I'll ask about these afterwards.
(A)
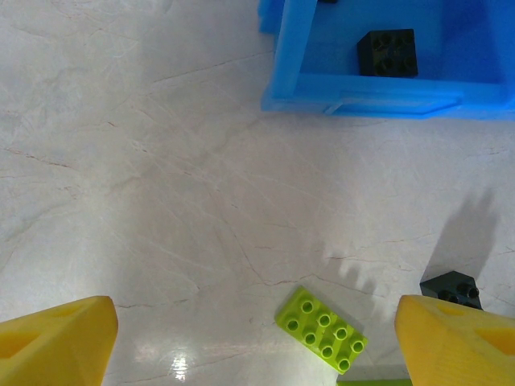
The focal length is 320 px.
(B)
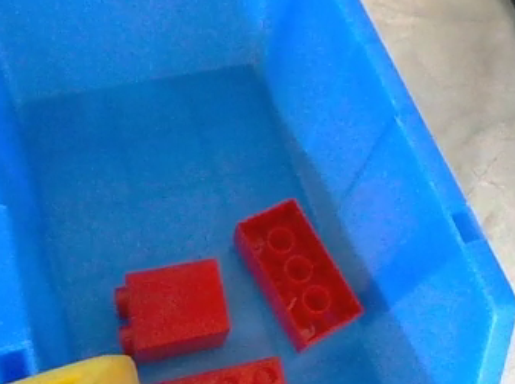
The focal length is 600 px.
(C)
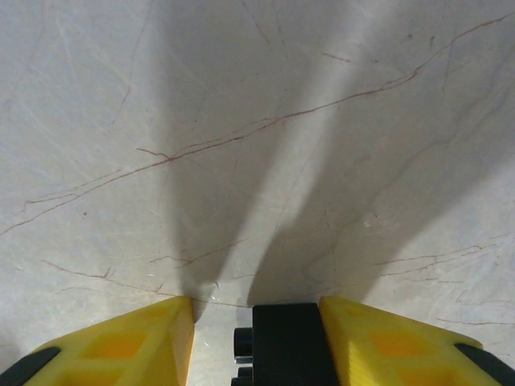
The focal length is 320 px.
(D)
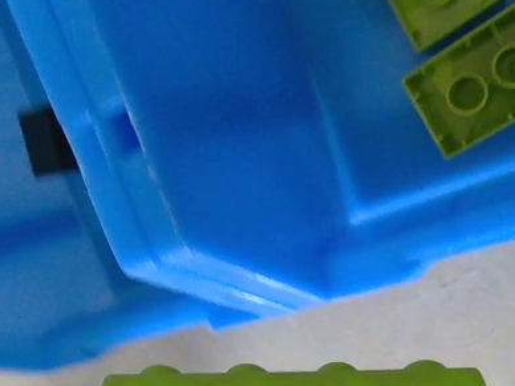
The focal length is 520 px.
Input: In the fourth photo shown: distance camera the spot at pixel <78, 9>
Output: ~124 mm
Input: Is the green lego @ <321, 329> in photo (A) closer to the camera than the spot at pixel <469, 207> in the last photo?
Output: no
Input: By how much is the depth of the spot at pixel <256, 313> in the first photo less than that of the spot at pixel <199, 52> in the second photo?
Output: 97 mm
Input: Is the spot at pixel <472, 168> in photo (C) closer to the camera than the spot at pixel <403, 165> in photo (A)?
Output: yes
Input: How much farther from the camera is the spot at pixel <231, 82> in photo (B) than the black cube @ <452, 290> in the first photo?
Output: 116 mm
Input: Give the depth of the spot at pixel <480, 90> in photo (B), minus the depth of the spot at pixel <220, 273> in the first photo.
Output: 151 mm
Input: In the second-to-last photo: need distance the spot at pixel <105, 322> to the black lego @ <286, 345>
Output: ~44 mm
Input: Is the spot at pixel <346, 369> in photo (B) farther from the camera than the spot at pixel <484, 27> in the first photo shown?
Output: yes
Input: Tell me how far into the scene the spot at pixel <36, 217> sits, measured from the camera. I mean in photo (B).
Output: ~271 mm
